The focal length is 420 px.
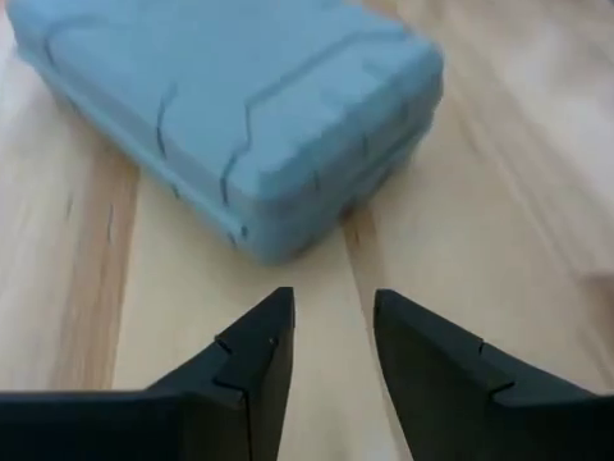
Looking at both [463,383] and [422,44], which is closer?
[463,383]

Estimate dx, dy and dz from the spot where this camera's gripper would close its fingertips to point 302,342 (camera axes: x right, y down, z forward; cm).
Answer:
(-1.1, 2.2, 4.5)

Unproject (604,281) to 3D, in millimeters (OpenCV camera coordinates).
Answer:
(131, 22, 181)

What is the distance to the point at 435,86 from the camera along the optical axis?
0.602ft

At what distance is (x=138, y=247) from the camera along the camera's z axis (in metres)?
0.177

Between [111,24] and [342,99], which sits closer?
[342,99]

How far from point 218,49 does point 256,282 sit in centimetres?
9.9

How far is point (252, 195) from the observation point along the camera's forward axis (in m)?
0.140

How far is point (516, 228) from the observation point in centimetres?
19.6

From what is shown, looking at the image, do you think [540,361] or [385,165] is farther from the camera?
[385,165]

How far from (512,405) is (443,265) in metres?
0.133

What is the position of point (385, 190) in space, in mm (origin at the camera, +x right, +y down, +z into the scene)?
(39, -20, 206)

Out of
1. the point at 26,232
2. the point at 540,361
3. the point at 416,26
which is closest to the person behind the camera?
the point at 540,361

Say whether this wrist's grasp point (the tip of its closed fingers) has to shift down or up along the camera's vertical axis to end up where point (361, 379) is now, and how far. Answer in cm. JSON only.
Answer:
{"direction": "down", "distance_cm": 3.3}

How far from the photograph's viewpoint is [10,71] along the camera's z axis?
251mm

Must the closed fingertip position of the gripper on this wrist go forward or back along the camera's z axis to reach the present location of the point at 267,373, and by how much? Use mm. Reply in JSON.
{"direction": "back", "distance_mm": 44}

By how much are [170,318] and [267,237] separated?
0.049 meters

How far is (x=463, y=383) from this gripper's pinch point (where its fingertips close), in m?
0.049

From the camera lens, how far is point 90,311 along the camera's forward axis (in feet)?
0.517

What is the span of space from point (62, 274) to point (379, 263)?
0.432ft

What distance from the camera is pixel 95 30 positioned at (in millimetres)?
184

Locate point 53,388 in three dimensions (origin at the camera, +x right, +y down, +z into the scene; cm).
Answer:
(-8.7, 5.4, 14.0)

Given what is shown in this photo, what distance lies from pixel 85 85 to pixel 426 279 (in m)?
0.172

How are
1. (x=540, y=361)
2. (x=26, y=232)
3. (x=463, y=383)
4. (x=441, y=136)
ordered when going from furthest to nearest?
(x=441, y=136), (x=26, y=232), (x=540, y=361), (x=463, y=383)

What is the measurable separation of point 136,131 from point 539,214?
0.624ft

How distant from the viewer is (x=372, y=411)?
14.1cm

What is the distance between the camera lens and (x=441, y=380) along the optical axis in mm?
69
